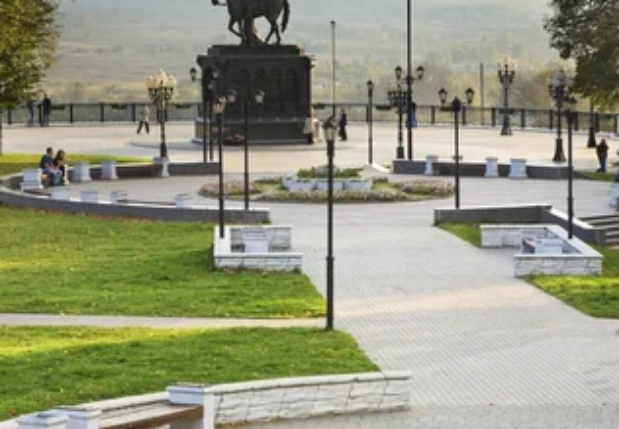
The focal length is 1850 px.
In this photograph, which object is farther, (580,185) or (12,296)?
(580,185)

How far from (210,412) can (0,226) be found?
26499 mm

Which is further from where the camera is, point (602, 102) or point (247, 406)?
point (602, 102)

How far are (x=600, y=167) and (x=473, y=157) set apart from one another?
938 centimetres

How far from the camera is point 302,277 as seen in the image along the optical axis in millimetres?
38324

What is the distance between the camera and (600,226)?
48.5 m

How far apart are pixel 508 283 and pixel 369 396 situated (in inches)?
557

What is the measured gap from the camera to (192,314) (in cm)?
3313

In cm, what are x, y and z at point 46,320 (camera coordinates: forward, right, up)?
(3210, -458, -184)

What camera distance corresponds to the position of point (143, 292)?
117 ft

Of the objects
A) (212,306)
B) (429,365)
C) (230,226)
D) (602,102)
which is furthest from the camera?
(602,102)

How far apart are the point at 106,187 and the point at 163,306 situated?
28697 mm

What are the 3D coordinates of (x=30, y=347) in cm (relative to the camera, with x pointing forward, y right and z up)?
(2882, -436, -208)

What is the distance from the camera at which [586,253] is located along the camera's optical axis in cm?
3995

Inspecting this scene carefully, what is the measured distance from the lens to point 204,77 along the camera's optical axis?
72.3 m

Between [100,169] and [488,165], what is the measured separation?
13.7 meters

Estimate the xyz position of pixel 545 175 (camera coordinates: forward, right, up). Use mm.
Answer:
(65544, 8335, 1381)

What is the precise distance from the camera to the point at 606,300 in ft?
116

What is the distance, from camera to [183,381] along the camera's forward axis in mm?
25429

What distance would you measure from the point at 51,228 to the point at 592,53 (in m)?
33.4

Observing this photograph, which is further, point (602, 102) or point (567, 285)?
point (602, 102)

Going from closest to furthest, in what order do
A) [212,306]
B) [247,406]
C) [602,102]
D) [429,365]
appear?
[247,406] → [429,365] → [212,306] → [602,102]

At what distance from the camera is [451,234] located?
47.1 m
